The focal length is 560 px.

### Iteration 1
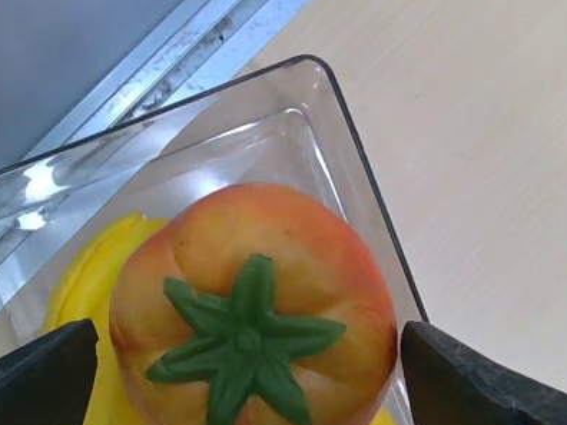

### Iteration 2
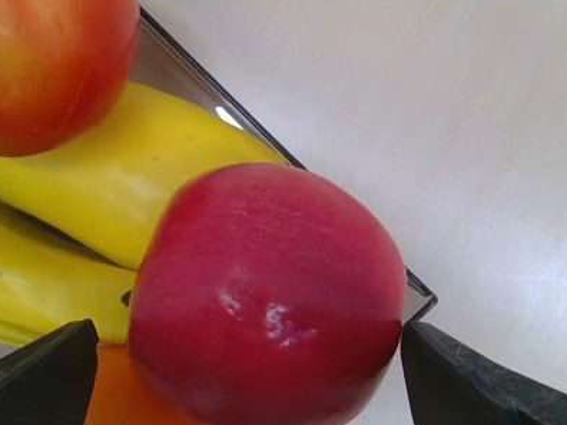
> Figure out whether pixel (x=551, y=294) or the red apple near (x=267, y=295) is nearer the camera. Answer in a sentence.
Of the red apple near (x=267, y=295) and pixel (x=551, y=294), the lower depth value goes to the red apple near (x=267, y=295).
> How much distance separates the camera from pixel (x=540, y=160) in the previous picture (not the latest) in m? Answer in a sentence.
Along the camera's viewing axis, pixel (x=540, y=160) in the previous picture (not the latest) is 0.261 meters out.
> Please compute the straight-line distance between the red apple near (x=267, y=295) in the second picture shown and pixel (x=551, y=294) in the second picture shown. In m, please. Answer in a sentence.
Measured in 3D, the distance from the red apple near (x=267, y=295) in the second picture shown to pixel (x=551, y=294) in the second picture shown is 0.174 meters.
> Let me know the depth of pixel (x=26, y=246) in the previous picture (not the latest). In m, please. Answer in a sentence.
The depth of pixel (x=26, y=246) in the previous picture (not the latest) is 0.249 meters.
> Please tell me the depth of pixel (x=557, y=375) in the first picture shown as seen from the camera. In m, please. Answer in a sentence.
Pixel (x=557, y=375) in the first picture shown appears at a camera distance of 0.251 meters.
